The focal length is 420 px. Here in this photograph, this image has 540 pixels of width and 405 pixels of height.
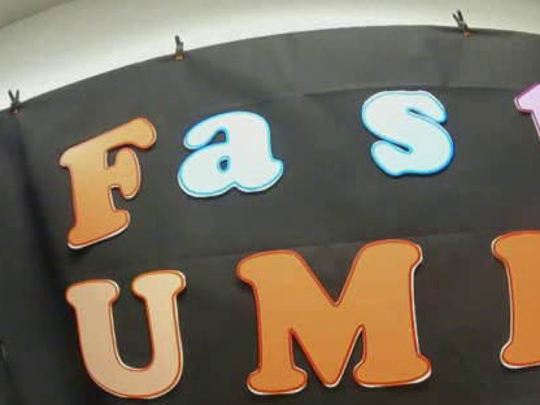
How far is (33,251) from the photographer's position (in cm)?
103.9

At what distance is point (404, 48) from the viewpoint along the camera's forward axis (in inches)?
37.72

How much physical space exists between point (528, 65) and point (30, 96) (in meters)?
1.54

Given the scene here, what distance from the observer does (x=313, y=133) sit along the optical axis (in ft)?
3.00

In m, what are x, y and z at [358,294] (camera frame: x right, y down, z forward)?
(0.171, 0.190, 0.757)

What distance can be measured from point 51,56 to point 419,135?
1.35 meters

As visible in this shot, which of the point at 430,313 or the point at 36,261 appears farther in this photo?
the point at 36,261

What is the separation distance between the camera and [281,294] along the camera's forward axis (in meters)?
0.80

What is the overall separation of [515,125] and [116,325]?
3.466ft

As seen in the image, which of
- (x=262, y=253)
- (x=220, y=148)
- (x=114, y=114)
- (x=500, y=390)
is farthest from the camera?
(x=114, y=114)

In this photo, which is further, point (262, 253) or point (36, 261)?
point (36, 261)

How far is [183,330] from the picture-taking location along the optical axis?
2.745ft

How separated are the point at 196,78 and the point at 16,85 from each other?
0.82 m

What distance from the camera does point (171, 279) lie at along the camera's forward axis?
2.884 ft

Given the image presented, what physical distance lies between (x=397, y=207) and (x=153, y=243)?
542 mm

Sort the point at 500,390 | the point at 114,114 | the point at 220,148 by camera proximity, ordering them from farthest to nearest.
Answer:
the point at 114,114 → the point at 220,148 → the point at 500,390

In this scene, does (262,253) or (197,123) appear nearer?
(262,253)

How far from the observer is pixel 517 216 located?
72.3cm

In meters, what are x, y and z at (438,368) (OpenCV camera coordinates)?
(0.324, 0.329, 0.673)

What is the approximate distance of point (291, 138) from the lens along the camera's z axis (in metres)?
0.93

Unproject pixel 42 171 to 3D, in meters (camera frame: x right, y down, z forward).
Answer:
(-0.661, -0.138, 1.105)

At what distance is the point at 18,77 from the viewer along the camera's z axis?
1360 millimetres

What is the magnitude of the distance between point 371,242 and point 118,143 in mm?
707
